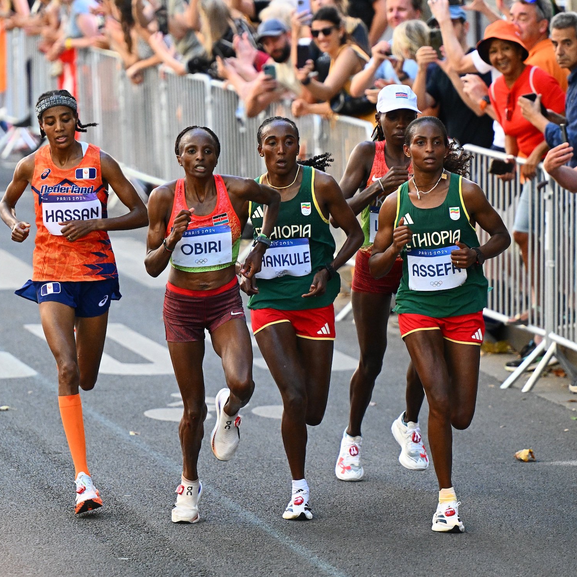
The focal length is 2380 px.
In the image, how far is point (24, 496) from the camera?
13.2 metres

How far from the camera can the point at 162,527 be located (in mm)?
12205

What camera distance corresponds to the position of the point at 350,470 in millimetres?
14009

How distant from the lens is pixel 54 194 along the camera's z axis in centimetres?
1326

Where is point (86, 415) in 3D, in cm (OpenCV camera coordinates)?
(-142, 89, 1672)

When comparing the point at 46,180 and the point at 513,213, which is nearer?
the point at 46,180

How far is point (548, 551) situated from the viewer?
1150 cm

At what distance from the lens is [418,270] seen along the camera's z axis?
12.5 m

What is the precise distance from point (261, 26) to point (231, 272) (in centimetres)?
1195

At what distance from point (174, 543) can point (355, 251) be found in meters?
2.19

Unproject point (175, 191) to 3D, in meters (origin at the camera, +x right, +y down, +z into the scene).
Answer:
(-0.59, -0.51, 12.36)

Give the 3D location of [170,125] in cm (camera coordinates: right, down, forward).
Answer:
(-154, -213, 3094)

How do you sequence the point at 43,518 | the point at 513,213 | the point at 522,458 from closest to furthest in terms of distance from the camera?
the point at 43,518
the point at 522,458
the point at 513,213

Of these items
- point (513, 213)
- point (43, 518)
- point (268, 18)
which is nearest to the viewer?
point (43, 518)

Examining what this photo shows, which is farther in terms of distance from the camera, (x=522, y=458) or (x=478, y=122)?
(x=478, y=122)

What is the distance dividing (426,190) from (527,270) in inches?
262

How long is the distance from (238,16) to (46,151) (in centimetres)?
1476

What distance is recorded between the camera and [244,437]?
15830 mm

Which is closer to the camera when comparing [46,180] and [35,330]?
[46,180]

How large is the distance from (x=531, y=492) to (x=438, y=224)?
77.3 inches

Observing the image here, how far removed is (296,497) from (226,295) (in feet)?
3.70

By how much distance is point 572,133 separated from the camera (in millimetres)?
17279

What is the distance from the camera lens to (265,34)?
78.2 feet
